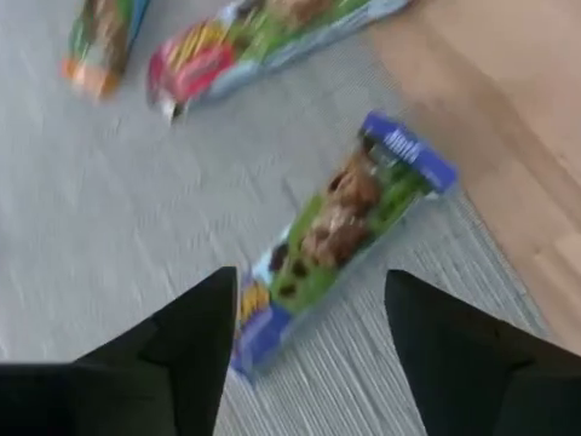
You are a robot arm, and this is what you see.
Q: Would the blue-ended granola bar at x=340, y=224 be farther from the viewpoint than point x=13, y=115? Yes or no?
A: no
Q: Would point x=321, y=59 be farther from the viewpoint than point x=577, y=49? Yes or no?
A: yes
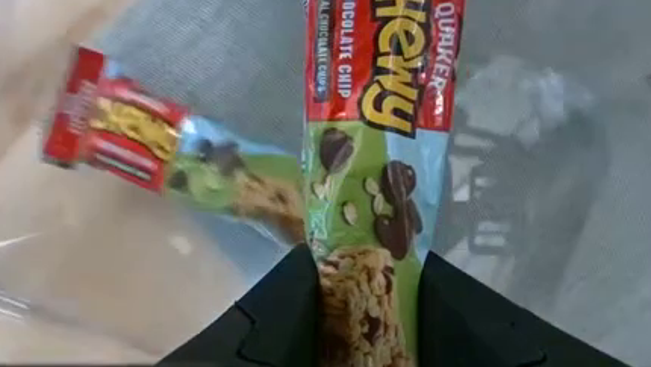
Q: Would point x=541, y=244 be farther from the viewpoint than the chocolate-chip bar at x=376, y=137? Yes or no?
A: yes
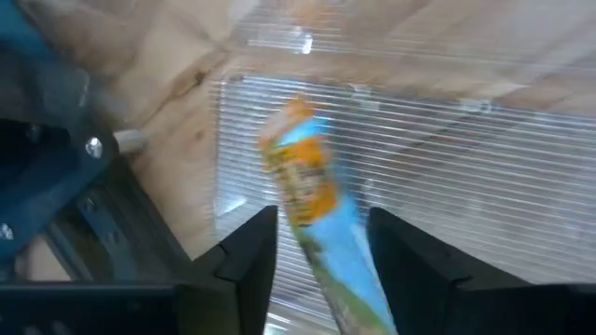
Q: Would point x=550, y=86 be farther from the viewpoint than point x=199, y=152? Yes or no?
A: no
